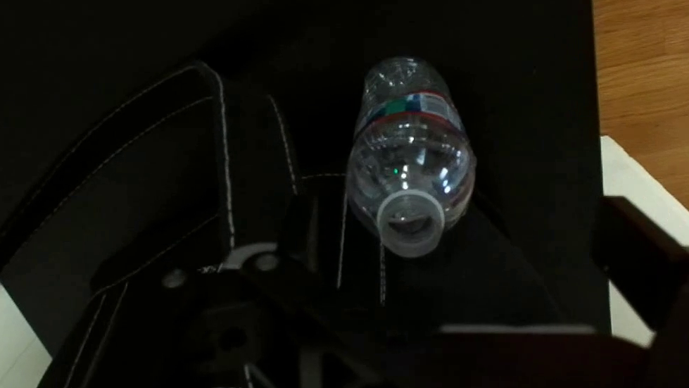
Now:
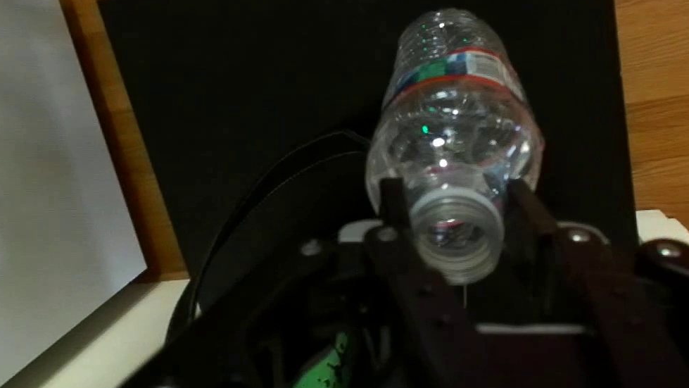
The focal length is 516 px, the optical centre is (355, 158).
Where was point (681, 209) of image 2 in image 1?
[615, 124]
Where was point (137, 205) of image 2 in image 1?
out of view
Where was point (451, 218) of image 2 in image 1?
moved
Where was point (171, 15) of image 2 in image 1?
out of view
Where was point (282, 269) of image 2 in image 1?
on the gripper
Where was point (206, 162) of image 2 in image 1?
out of view
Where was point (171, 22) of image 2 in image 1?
out of view
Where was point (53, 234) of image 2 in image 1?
out of view
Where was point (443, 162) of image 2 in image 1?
moved
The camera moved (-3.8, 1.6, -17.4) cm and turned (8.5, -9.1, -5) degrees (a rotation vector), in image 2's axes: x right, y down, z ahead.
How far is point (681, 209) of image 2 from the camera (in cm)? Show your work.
Same point in image 1: (615, 124)
Lens distortion: small
Corrected for the turn = (615, 124) rotated by (-8.5, 9.1, 5) degrees = (728, 230)
Disparity in x = 728 - 681 = 47 px
Pixels from centre = 728 - 355 = 373 px
Depth = (focal length * move right - pixels from centre * move ahead) / disparity = (516 * (-3.8) - 373 * (-17.4)) / 47 = (-1960.8 - (-6490.2)) / 47 = 4529.4 / 47 = 96.4 cm
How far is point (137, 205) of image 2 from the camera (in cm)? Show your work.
Same point in image 1: out of view, so can't triangulate
Estimated depth ~ 121.7 cm
